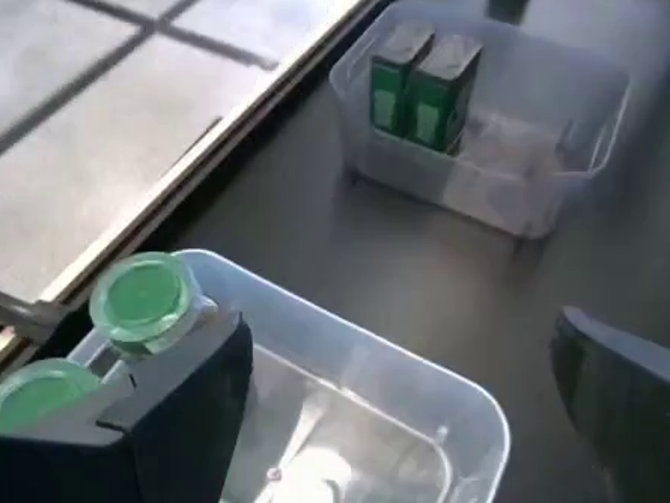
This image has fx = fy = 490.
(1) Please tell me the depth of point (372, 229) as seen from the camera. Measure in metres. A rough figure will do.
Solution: 0.38 metres
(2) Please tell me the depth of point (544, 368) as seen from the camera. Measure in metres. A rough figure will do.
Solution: 0.32 metres
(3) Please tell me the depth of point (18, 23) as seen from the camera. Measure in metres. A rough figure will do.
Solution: 2.08 metres
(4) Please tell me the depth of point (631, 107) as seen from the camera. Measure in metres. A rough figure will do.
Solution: 0.46 metres
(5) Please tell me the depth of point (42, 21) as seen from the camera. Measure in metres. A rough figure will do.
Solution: 2.08 metres
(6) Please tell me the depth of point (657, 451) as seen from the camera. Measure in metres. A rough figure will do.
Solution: 0.07 metres
